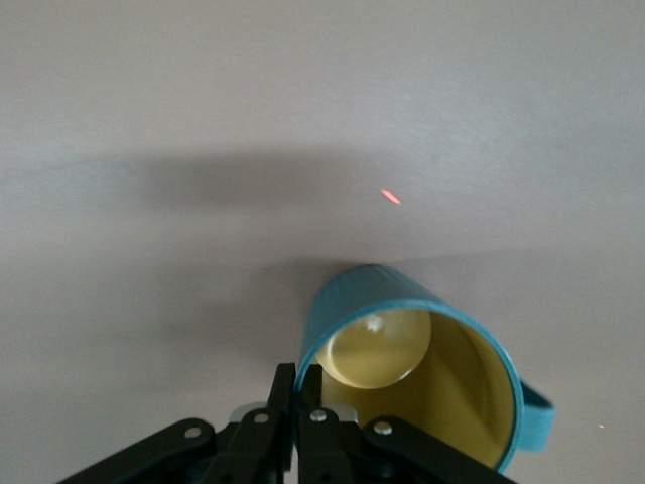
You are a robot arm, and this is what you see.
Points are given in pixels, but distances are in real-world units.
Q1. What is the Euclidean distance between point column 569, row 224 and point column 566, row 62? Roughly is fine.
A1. The real-world distance between point column 569, row 224 and point column 566, row 62 is approximately 83 mm.

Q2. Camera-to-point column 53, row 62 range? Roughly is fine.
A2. Point column 53, row 62 is at a depth of 201 mm.

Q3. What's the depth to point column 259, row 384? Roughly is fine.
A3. The depth of point column 259, row 384 is 234 mm.

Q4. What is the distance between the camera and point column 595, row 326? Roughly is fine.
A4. From where the picture was taken, point column 595, row 326 is about 220 mm away.

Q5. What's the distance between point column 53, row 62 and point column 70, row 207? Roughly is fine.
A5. The real-world distance between point column 53, row 62 and point column 70, row 207 is approximately 76 mm.

